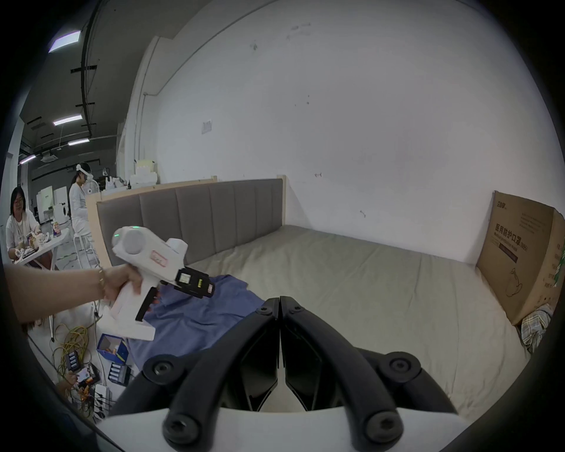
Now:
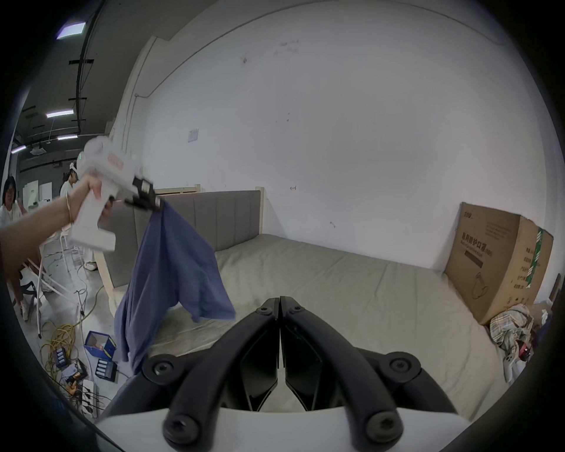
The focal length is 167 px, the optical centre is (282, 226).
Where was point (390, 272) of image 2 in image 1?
[425, 267]
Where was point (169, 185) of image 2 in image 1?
[186, 178]
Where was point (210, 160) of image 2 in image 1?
[226, 150]
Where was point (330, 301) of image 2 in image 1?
[368, 302]
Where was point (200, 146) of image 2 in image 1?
[215, 136]
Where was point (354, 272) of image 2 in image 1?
[389, 267]
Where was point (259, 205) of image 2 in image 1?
[282, 194]
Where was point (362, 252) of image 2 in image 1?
[394, 244]
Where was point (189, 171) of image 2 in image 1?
[205, 163]
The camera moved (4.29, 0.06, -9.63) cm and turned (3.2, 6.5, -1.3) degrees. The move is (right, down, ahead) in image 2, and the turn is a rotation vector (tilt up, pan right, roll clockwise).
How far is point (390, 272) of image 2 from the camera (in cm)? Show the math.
Match in image 1: (425, 267)
Lens distortion: too large to triangulate
Estimated depth ≈ 79.7 cm
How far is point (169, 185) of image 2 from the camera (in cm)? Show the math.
Match in image 1: (186, 178)
Lens distortion: too large to triangulate
Estimated depth ≈ 205.2 cm
